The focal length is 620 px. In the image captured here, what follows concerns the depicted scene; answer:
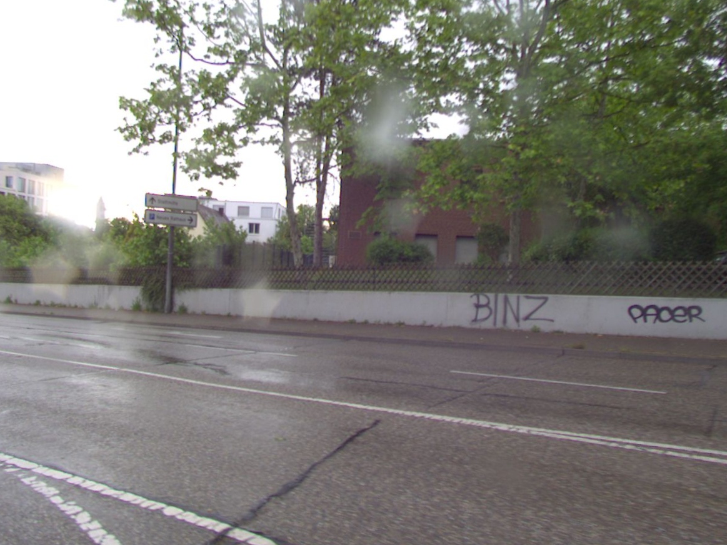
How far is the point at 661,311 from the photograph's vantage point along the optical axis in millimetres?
13727

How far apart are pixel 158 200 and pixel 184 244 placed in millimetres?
3281

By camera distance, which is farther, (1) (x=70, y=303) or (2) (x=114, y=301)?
(1) (x=70, y=303)

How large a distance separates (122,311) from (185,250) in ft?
10.8

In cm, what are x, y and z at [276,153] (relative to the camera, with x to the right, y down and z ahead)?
(-279, -367, 1957)

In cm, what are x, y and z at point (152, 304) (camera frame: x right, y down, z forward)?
(-756, 109, 2188)

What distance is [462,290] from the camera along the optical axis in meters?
16.1

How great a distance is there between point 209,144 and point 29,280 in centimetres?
1644

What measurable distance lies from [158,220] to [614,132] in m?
14.7

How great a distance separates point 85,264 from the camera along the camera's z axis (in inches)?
1135

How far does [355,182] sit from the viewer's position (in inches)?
1367

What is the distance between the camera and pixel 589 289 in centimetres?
1444

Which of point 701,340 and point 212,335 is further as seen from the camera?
point 212,335

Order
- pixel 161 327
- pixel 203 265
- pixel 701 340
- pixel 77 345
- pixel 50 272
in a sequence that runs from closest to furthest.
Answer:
pixel 77 345 < pixel 701 340 < pixel 161 327 < pixel 203 265 < pixel 50 272

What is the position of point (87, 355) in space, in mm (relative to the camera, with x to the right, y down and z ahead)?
(-4873, 1424, 10711)

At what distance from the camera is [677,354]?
1121cm

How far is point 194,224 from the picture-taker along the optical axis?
22.1m

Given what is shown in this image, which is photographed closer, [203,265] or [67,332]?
[67,332]

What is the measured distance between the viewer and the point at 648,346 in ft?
40.3

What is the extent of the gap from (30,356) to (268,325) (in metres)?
7.41

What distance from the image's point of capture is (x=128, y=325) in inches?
727

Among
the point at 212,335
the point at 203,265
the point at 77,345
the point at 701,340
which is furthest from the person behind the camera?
the point at 203,265

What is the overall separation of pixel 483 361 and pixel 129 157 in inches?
473
